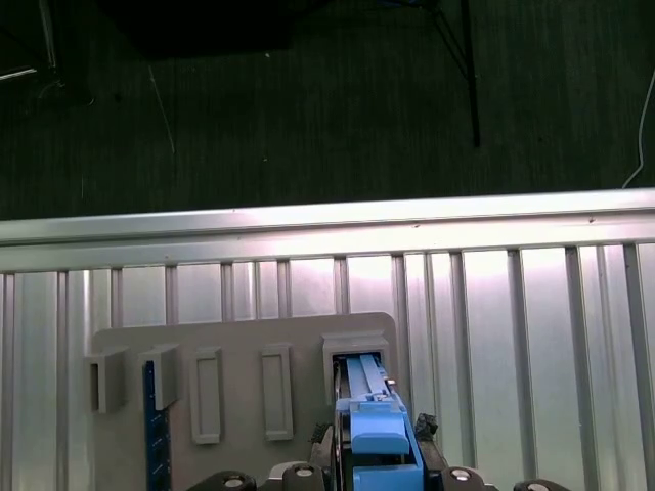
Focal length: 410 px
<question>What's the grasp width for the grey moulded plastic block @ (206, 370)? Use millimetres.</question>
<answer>approximately 20 mm</answer>
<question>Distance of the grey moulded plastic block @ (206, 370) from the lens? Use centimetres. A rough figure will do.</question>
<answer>approximately 26 cm</answer>
